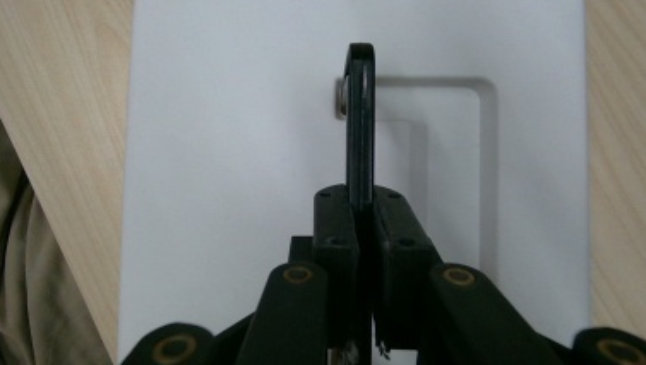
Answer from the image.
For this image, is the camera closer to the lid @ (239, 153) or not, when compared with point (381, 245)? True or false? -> False.
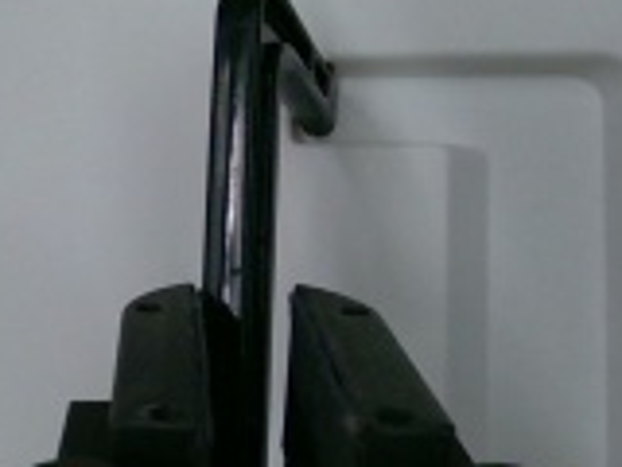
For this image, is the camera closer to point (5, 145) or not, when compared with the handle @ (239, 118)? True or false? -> False.
